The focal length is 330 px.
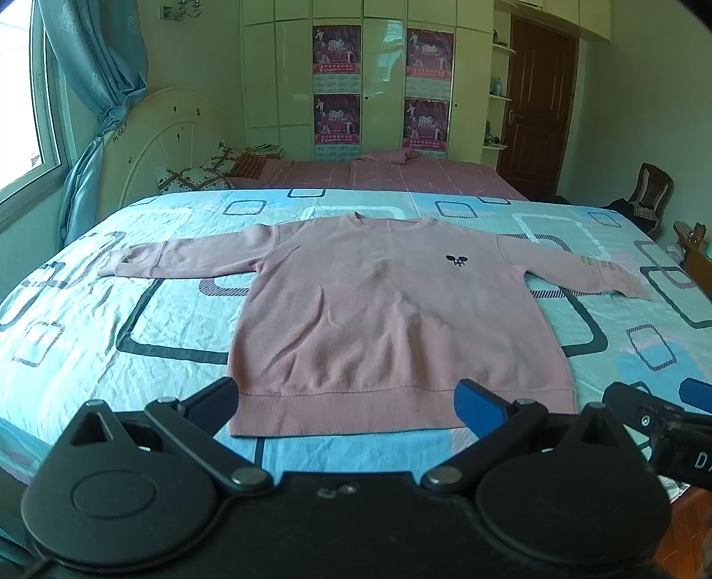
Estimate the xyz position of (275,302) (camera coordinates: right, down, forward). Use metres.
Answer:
(-0.114, -0.001, 0.509)

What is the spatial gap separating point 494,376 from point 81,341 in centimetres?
62.2

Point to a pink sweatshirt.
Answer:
[357, 306]

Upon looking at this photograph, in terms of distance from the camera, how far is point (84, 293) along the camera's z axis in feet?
1.639

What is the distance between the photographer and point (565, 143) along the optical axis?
2758 mm

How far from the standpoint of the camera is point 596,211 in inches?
34.84

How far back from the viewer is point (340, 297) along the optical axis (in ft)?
1.727

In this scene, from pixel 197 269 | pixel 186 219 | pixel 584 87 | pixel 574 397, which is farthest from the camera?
pixel 584 87

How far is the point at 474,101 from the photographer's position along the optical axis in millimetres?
2276

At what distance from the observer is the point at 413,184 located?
1681 mm

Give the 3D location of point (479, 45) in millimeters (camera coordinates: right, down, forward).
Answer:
(1065, -2099, 1941)

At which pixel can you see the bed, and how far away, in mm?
[89, 311], 462 mm

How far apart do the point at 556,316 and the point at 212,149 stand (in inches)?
82.32

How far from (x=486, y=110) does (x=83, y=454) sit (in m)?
3.081

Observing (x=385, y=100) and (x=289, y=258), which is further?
(x=385, y=100)

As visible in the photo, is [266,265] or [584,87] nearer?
[266,265]

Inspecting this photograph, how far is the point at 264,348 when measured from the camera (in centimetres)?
43.2

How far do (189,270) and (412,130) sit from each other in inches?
97.90

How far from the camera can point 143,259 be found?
0.600 m
